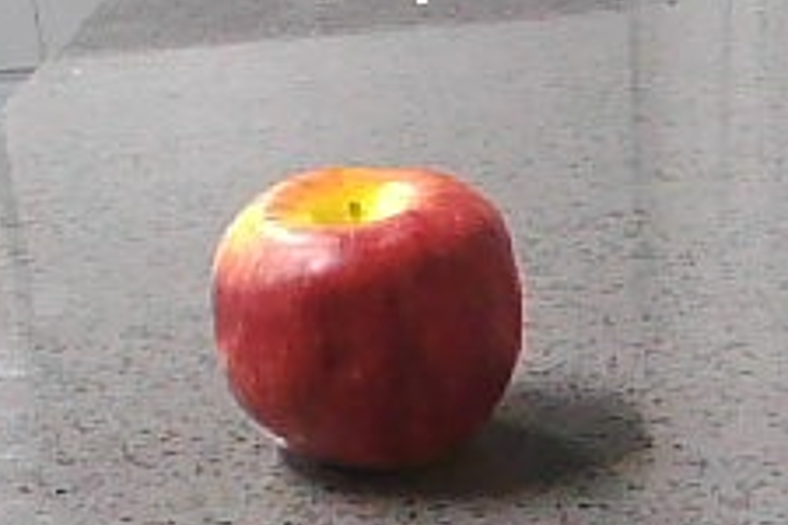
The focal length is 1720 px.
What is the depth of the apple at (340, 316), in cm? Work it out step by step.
Physical size ≈ 6.9 cm
Opposite edges: (215, 316), (520, 316)
Size in the image = 520 - 215 = 305 px
Depth = focal length * physical size / size in the image = 1720 * 6.9 / 305 = 38.9 cm
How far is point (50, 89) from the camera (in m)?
0.789
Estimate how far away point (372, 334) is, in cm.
37.4
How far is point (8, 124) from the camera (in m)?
0.738
